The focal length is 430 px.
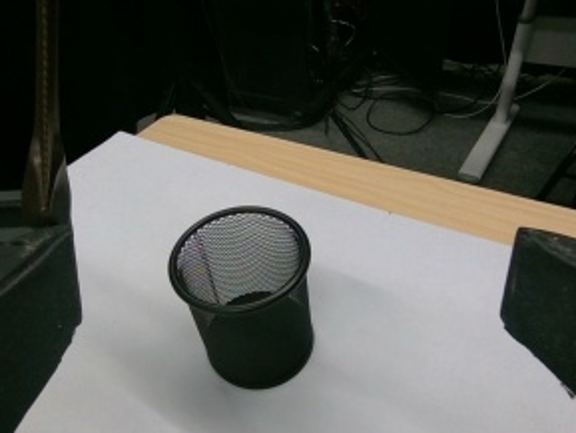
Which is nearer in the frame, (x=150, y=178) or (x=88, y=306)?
(x=88, y=306)

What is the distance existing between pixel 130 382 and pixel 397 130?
60.61 inches

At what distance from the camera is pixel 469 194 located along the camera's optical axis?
0.47 m

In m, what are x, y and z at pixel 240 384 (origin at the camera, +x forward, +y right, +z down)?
(0.307, -0.034, 0.119)

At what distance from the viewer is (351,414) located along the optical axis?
290mm

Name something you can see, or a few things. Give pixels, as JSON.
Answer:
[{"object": "comb", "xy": [46, 92]}, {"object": "cup", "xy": [244, 296]}]

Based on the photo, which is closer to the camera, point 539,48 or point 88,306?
point 88,306

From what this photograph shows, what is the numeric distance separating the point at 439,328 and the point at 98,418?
256mm

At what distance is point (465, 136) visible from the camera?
5.307ft

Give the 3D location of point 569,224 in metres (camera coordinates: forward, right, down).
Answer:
(0.425, 0.260, 0.007)

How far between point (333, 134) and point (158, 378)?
148.0 centimetres

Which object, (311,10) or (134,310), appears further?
(311,10)

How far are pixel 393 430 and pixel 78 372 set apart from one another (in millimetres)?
234

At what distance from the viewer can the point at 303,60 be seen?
163.6 centimetres

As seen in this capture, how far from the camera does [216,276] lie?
1.079ft

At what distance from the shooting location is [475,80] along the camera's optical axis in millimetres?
1907

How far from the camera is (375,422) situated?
0.28 meters

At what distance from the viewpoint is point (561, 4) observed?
61.80 inches
